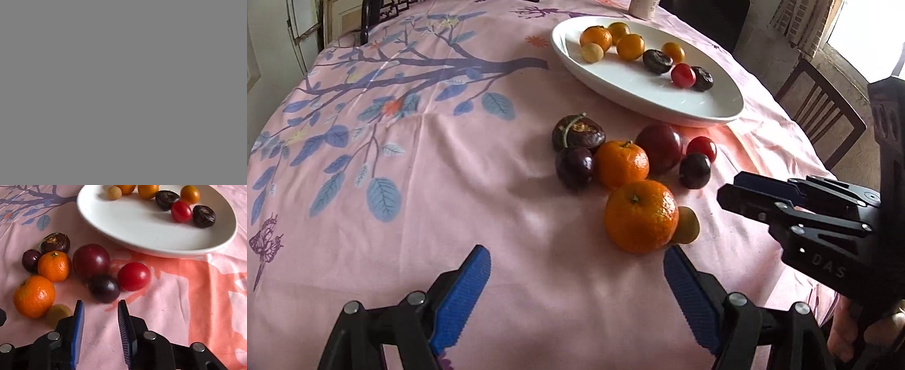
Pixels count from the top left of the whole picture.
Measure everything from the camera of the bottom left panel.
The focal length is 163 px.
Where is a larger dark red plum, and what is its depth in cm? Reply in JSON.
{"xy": [91, 262], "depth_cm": 15.8}
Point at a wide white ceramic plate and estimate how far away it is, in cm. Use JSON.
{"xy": [125, 229], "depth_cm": 21.6}
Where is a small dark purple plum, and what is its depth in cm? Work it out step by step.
Position in the image: (105, 288)
Edge pixels: (98, 274), (110, 302)
Size in the image = √((110 − 98)² + (302 − 274)²) = 30 px
Actual size ≈ 2.9 cm
Depth = focal length × actual size ÷ size in the image = 163 × 2.9 ÷ 30 = 15.8 cm
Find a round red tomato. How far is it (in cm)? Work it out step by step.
Position in the image: (134, 276)
Edge pixels: (129, 263), (138, 289)
Size in the image = √((138 − 129)² + (289 − 263)²) = 28 px
Actual size ≈ 2.8 cm
Depth = focal length × actual size ÷ size in the image = 163 × 2.8 ÷ 28 = 16.3 cm
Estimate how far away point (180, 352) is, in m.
0.066
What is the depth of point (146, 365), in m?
0.065
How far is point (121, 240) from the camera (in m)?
0.162
